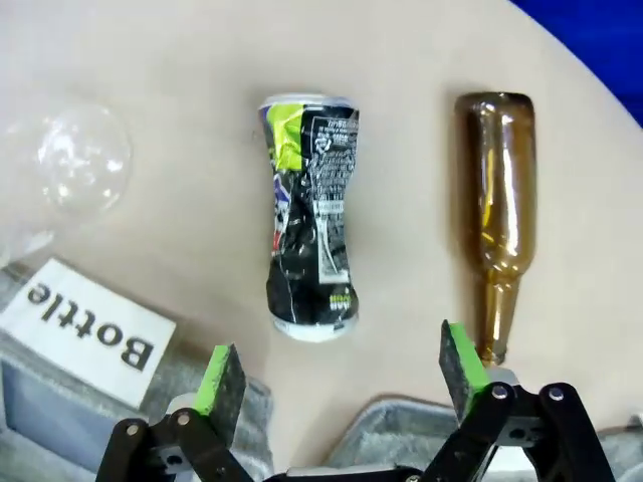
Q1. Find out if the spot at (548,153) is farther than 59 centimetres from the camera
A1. Nope.

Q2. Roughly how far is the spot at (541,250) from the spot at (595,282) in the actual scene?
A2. 9.5 centimetres.

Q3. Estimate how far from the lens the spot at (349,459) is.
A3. 25.8 centimetres.

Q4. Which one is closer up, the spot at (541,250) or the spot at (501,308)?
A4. The spot at (501,308).

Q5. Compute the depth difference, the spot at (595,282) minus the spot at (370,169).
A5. 5.6 centimetres.

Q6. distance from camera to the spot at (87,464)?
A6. 26.4 centimetres.

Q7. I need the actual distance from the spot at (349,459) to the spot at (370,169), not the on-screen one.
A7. 22.2 centimetres.

